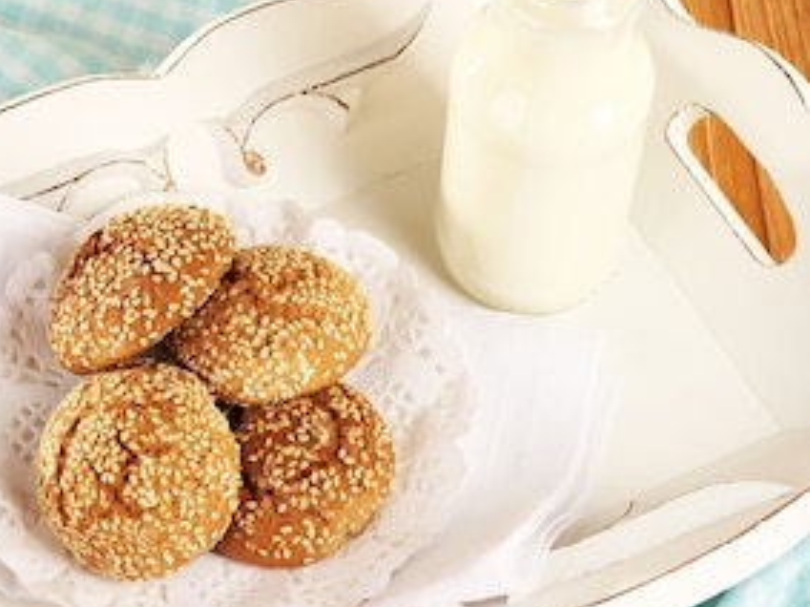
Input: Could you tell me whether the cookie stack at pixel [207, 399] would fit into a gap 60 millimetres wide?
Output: No
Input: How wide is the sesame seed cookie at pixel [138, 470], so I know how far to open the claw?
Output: Approximately 69 millimetres
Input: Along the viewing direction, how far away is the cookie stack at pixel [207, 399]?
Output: Approximately 1152 millimetres
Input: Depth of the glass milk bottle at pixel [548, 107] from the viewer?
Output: Approximately 1158 millimetres
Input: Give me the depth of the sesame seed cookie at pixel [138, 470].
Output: Approximately 1121 millimetres
